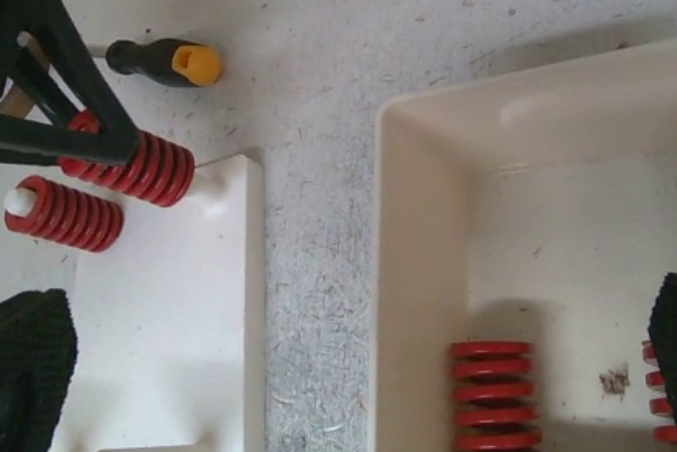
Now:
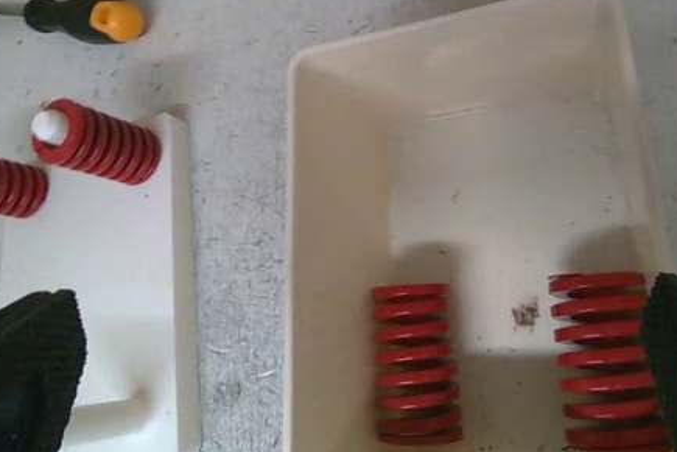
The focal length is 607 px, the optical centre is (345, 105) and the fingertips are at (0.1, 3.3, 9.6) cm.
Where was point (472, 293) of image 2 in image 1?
[556, 356]
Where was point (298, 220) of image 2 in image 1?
[382, 268]
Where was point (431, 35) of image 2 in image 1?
[524, 83]
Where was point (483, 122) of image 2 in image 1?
[567, 177]
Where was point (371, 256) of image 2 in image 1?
[449, 310]
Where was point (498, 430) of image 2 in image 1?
out of view
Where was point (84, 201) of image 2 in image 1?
[157, 238]
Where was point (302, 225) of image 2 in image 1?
[388, 270]
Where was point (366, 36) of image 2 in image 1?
[454, 86]
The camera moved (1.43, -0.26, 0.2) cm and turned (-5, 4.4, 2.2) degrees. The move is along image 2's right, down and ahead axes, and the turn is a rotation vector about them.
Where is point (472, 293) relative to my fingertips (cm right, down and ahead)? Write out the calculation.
In image 1: (556, 356)
Lens distortion: small
Without the rotation = (556, 356) rotated by (5, -4.4, -2.2) degrees = (507, 284)
Shift in x = 507 − 472 = 35 px
Pixels from centre = 507 − 345 = 162 px
Depth = (focal length × move right − pixels from centre × move ahead) ÷ shift = (607 × 1.43 − 162 × 0.2) ÷ 35 = (868.01 − 32.4) ÷ 35 = 835.61 ÷ 35 = 23.9 cm
Right of the camera = (x − centre x) × depth ÷ focal length = (472 − 345) × 23.9 ÷ 607 = 5.0 cm
Down from the camera = (y − centre y) × depth ÷ focal length = (293 − 105) × 23.9 ÷ 607 = 7.4 cm
Offset = (right, down, depth) − fingertips = (5.0, 7.4, 23.9) − (0.1, 3.3, 9.6) = (4.9, 4.1, 14.3) cm
Between the fingers? no
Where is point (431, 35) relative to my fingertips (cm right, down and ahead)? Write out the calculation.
In image 1: (524, 83)
Lens distortion: small
Without the rotation = (524, 83) rotated by (5, -4.4, -2.2) degrees = (473, 25)
Shift in x = 473 − 431 = 42 px
Pixels from centre = 473 − 345 = 128 px
Depth = (focal length × move right − pixels from centre × move ahead) ÷ shift = (607 × 1.43 − 128 × 0.2) ÷ 42 = (868.01 − 25.6) ÷ 42 = 842.41 ÷ 42 = 20.1 cm
Right of the camera = (x − centre x) × depth ÷ focal length = (431 − 345) × 20.1 ÷ 607 = 2.8 cm
Down from the camera = (y − centre y) × depth ÷ focal length = (35 − 105) × 20.1 ÷ 607 = -2.3 cm
Offset = (right, down, depth) − fingertips = (2.8, -2.3, 20.1) − (0.1, 3.3, 9.6) = (2.7, -5.6, 10.5) cm
Between the fingers? no
